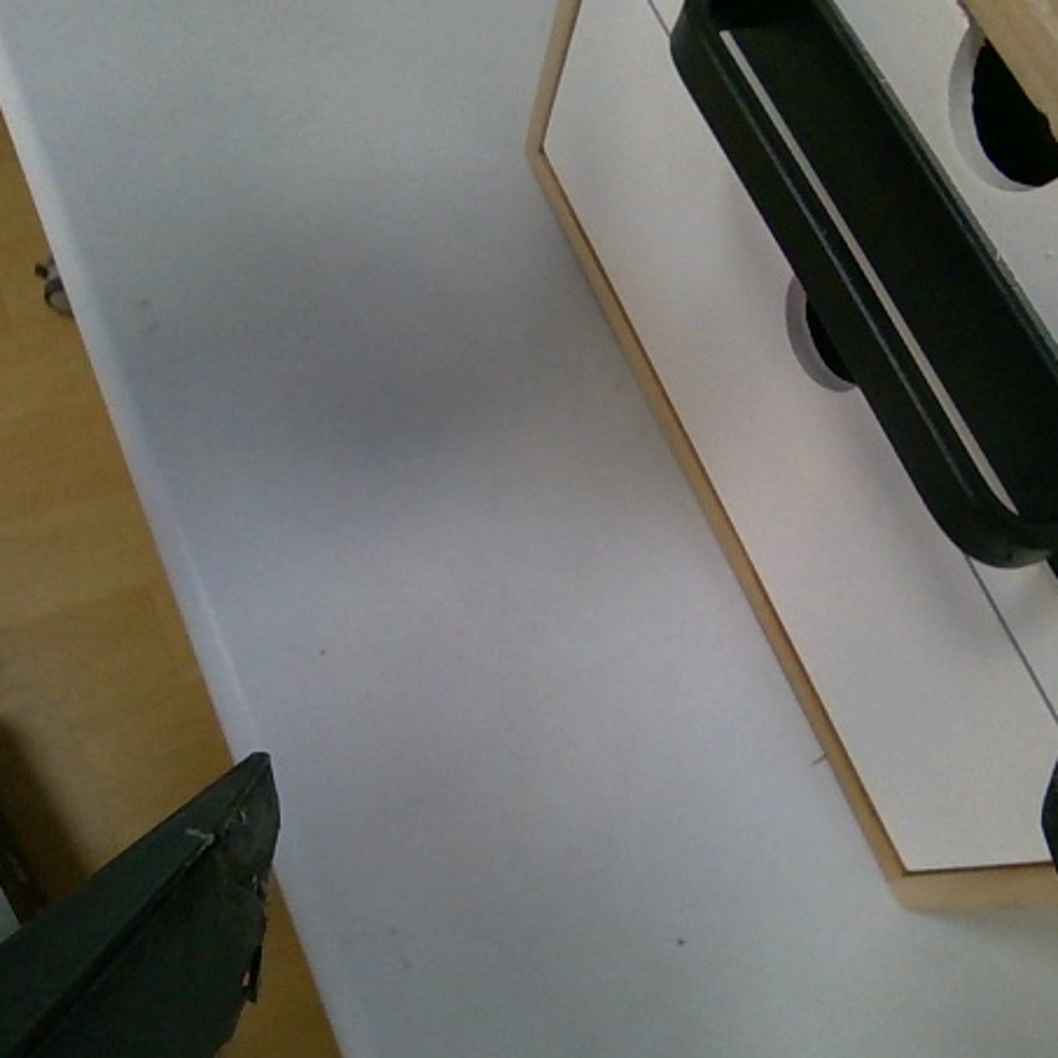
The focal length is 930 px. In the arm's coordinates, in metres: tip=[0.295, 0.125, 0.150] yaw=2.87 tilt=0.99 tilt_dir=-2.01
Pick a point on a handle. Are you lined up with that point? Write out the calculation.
Handle: at (919, 307)
Spot straight below the gripper: (412, 935)
Offset right in the image ≈ 0.089 m
Offset up in the image ≈ 0.129 m
Image right, in the arm's axes = (cos(yaw), sin(yaw)) = (cos(2.87), sin(2.87)) = (-0.963, 0.268)
Image up, in the arm's axes = (-sin(yaw), cos(yaw)) = (-0.268, -0.963)
Move = offset right · image right + offset up · image up = 0.089 · (-0.963, 0.268) + 0.129 · (-0.268, -0.963) = (-0.120, -0.100) m
Goal = tip + move = (0.295, 0.125) + (-0.120, -0.100) = (0.175, 0.025) m
Length of the move = √((-0.120)² + (-0.100)²) = 0.156 m
Lined up (within 0.02 m)? 0.156 ≥ 0.02, so no
